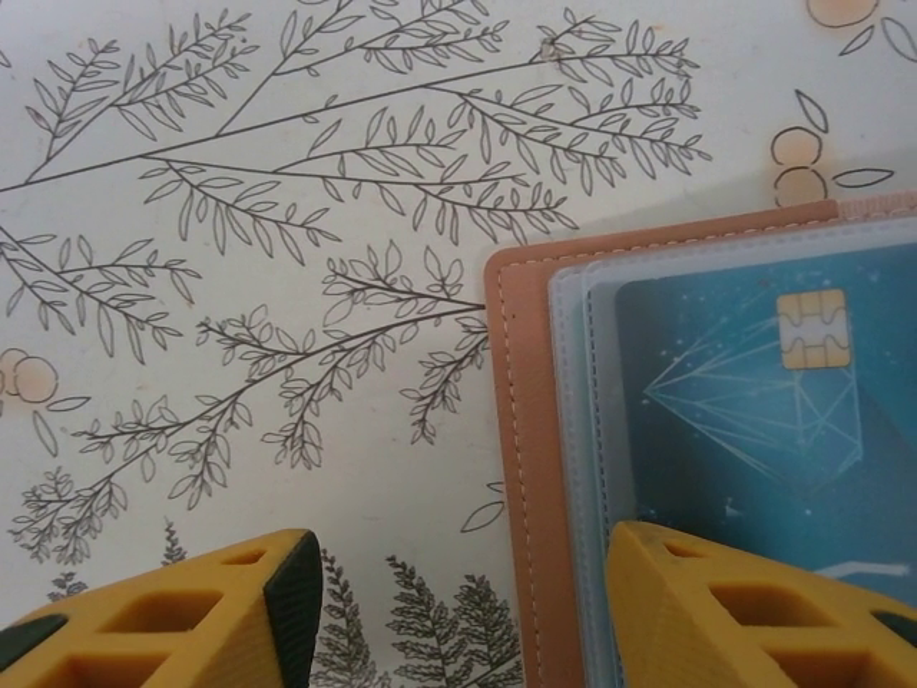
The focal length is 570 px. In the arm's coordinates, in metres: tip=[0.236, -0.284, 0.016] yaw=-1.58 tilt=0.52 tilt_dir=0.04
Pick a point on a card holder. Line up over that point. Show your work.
Card holder: at (516, 432)
Where the gripper would land: (465, 537)
Error right in the image ~ 0.010 m
Error up in the image ~ 0.019 m
Image right, in the arm's axes = (cos(yaw), sin(yaw)) = (cos(-1.58), sin(-1.58)) = (-0.009, -1.000)
Image up, in the arm's axes = (-sin(yaw), cos(yaw)) = (1.000, -0.009)
Move = error right * image right + error up * image up = 0.010 * (-0.009, -1.000) + 0.019 * (1.000, -0.009) = (0.019, -0.010) m
Goal = tip + move = (0.236, -0.284) + (0.019, -0.010) = (0.255, -0.294) m
Distance to move = sqrt(0.019**2 + (-0.010)**2) = 0.021 m
Already lined up (within 0.02 m)? 0.021 >= 0.02, so no
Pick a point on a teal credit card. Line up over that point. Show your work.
Teal credit card: at (717, 416)
Where the gripper would land: (465, 537)
Error right in the image ~ 0.042 m
Error up in the image ~ 0.022 m
Image right, in the arm's axes = (cos(yaw), sin(yaw)) = (cos(-1.58), sin(-1.58)) = (-0.009, -1.000)
Image up, in the arm's axes = (-sin(yaw), cos(yaw)) = (1.000, -0.009)
Move = error right * image right + error up * image up = 0.042 * (-0.009, -1.000) + 0.022 * (1.000, -0.009) = (0.022, -0.042) m
Goal = tip + move = (0.236, -0.284) + (0.022, -0.042) = (0.258, -0.326) m
Distance to move = sqrt(0.022**2 + (-0.042)**2) = 0.047 m
Already lined up (within 0.02 m)? 0.047 >= 0.02, so no
